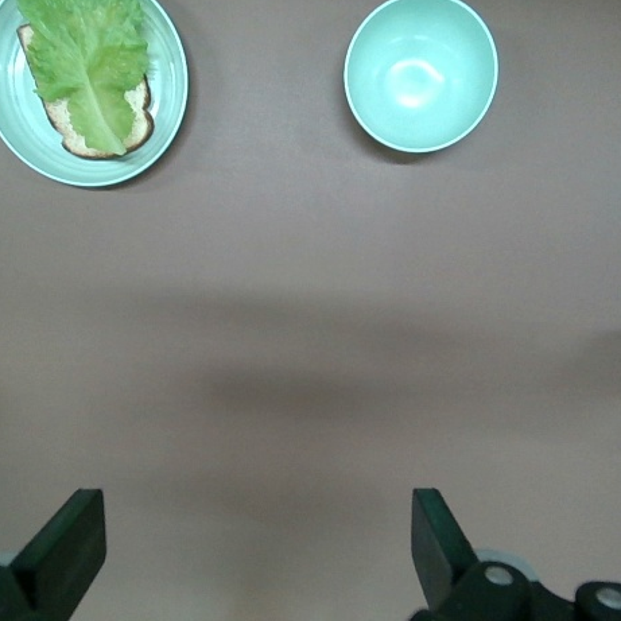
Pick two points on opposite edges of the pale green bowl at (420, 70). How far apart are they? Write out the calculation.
Real size ≈ 13.6 cm
Opposite edges: (344, 72), (497, 72)
Apparent size = 497 − 344 = 153 px
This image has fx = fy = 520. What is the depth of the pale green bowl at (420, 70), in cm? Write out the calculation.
Depth = focal length × real size ÷ apparent size = 520 × 13.6 ÷ 153 = 46.2 cm
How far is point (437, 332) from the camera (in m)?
0.559
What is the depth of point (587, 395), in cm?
57.0
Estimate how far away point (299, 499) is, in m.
0.599
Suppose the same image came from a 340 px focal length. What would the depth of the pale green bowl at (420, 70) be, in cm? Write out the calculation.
Depth = focal length × real size ÷ apparent size = 340 × 13.6 ÷ 153 = 30.2 cm
